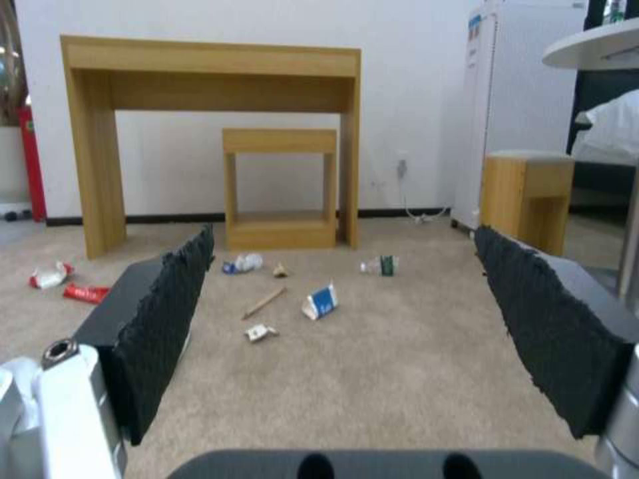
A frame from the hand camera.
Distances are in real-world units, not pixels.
Calculate the distance from the point at column 97, row 130 to the point at column 488, row 102. approx. 2.08 m
What's the z-distance of the point at column 474, row 307 from the camera? approx. 1.19 m
What's the length of the vector from the point at column 380, row 394 to the point at column 105, row 265? approx. 1.37 m
I want to know how far the point at column 105, row 265 is from the camera. approx. 1.50 m
does the camera sit more than 1 m from the point at column 380, row 394 nope
Who's farther from the camera here, the point at column 488, row 102 or the point at column 77, row 295? the point at column 488, row 102
